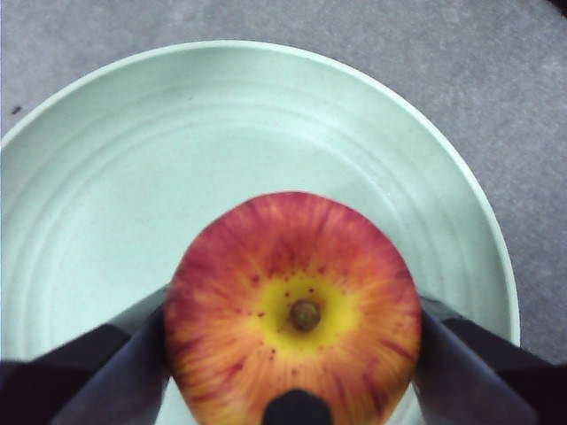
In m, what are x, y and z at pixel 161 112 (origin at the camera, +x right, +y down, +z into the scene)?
(-0.058, -0.044, 0.181)

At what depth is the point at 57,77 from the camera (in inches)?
7.39

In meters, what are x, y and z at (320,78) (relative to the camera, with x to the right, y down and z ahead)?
(0.012, -0.056, 0.167)

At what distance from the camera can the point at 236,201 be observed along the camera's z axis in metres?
0.17

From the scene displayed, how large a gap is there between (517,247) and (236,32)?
16.3cm

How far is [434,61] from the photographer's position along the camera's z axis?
0.20 metres

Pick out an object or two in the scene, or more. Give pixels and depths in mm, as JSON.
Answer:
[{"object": "waxy-smooth apple", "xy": [292, 301], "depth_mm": 94}]

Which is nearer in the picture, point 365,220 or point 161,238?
point 365,220

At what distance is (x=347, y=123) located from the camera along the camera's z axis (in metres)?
0.17

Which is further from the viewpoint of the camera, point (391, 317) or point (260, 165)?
point (260, 165)

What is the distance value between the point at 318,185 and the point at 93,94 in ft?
0.33

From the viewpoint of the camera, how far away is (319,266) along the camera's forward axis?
3.76 inches

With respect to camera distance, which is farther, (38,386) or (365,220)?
(365,220)

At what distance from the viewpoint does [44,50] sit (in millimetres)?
192

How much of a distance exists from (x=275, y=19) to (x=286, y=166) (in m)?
0.08

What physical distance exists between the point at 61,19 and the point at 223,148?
0.354 ft

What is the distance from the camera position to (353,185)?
0.17 m

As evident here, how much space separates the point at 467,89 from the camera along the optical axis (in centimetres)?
19.1
